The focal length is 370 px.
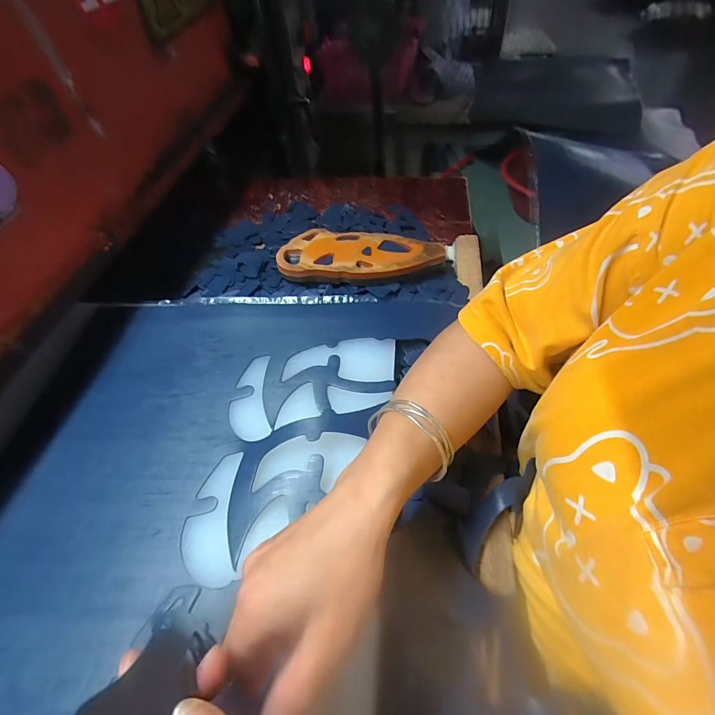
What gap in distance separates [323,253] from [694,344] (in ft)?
1.464

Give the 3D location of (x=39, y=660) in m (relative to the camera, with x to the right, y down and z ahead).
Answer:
(-0.226, 0.215, 0.262)

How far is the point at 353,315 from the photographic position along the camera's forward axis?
0.457 metres

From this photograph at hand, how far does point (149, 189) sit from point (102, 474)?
384 mm

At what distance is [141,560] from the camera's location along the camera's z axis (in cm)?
29.6

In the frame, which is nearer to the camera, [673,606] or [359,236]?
[673,606]

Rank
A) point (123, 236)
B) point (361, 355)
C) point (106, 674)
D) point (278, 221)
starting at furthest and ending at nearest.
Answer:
point (278, 221), point (123, 236), point (361, 355), point (106, 674)

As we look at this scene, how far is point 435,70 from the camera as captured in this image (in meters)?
1.514

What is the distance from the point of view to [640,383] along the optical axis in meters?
0.180

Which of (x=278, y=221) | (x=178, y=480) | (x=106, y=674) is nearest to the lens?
(x=106, y=674)

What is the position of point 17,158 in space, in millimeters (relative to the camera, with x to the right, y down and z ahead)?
(-337, -197, 365)

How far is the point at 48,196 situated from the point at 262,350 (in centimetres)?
27.9

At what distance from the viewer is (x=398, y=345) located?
1.399 feet

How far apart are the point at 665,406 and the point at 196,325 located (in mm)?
453

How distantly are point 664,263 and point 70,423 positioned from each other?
0.521 metres

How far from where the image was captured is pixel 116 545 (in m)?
0.303

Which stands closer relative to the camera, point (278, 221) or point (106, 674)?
point (106, 674)

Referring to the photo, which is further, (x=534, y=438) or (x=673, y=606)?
(x=534, y=438)

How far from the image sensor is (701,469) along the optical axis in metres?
0.156

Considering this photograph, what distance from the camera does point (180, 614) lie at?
0.270m

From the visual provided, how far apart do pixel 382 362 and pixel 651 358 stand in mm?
255

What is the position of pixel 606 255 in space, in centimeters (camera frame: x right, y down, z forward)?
(14.7, -6.0, 21.7)

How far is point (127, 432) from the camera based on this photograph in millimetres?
374
